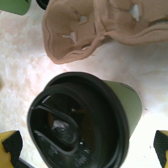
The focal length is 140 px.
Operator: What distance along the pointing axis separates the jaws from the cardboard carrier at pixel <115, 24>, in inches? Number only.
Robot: 4.3
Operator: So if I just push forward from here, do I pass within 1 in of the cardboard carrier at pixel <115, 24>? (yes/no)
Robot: No.
